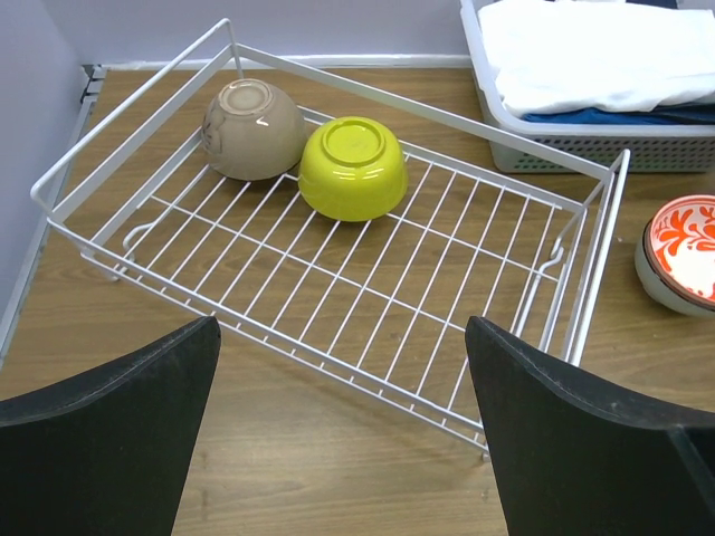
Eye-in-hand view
Exceeds 16 cm in width: the upturned taupe bowl located at (254, 131)? True or false?
false

What does the upturned lime-yellow bowl located at (354, 168) measure across?
Approximately 10.3 cm.

Report the depth value at the red-patterned bowl located at (684, 251).
Close to 43.2 cm.

